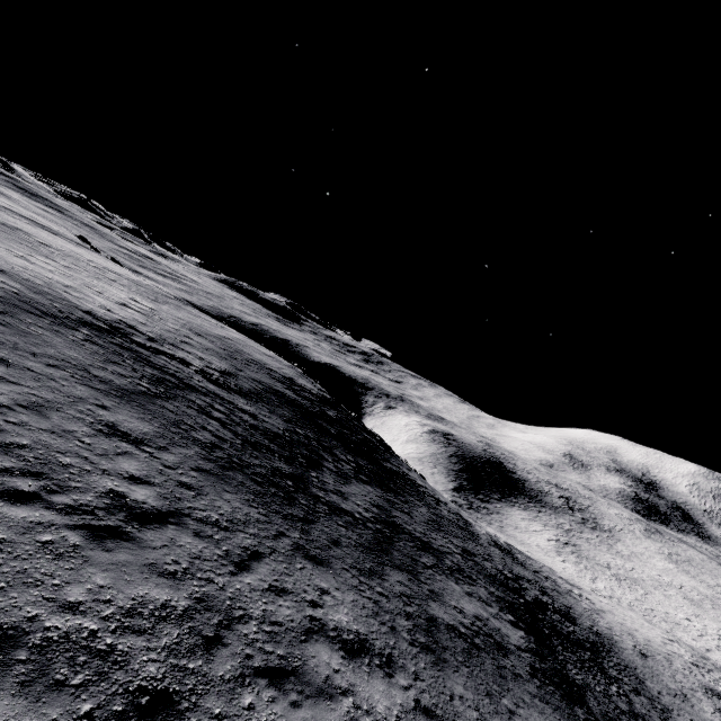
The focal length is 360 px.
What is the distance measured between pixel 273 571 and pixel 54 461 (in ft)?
17.7

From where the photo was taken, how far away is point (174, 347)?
19609mm

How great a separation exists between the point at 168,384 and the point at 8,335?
5045 mm

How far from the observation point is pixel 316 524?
1255cm

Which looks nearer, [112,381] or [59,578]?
[59,578]

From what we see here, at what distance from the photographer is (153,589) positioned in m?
6.32

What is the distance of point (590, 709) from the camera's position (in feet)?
47.7

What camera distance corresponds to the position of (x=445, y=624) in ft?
41.1

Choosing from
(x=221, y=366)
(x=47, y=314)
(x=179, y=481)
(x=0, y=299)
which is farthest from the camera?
(x=221, y=366)

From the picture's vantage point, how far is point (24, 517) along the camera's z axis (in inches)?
235

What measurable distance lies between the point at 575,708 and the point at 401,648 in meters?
9.85

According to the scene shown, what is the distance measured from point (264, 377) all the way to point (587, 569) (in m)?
63.9

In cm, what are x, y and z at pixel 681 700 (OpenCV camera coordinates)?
(1948, 2064, 2191)

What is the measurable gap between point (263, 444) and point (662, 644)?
3814 cm

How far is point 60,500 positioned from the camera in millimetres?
6707

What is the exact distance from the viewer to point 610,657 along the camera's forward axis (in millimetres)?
21750

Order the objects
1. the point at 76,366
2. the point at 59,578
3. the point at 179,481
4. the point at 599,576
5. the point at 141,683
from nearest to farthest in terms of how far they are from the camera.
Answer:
the point at 141,683 → the point at 59,578 → the point at 179,481 → the point at 76,366 → the point at 599,576

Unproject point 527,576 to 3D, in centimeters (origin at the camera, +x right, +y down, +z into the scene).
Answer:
(1233, 1591, 2658)

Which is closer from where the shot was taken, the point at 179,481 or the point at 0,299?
the point at 179,481

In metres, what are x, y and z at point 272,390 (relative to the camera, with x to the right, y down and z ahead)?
(-5.87, 1.98, 23.94)

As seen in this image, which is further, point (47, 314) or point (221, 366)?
point (221, 366)

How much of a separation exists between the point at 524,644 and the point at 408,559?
6.60 metres

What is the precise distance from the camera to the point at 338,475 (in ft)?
60.7
